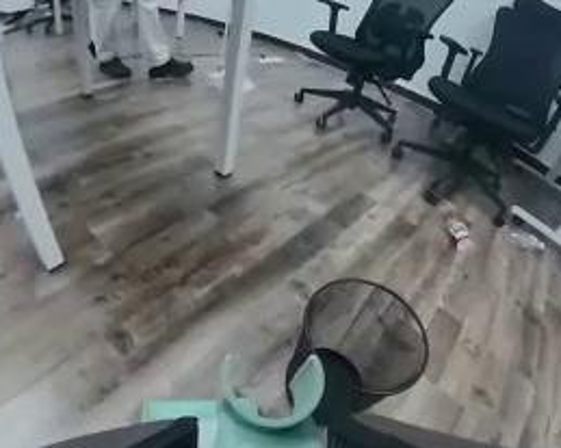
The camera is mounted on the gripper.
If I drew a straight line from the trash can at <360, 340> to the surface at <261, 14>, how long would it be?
365.0 centimeters
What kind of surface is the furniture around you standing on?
It is standing on a wood-look plank floor in greyish-brown tones.
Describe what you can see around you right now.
I'm looking down at a floor with a dark mesh bin close to my pale green gripper. Black wheeled chairs stand towards the upper right, with a bottle and a clear piece of litter lying on the floor near them. White table legs are on the left, and someone's lower legs and dark shoes are visible at the back.
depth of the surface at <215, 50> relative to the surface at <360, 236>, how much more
156.9 centimeters
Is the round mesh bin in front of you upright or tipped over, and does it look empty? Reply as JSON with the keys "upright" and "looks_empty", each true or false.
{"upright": true, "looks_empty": true}
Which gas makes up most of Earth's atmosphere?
Nitrogen
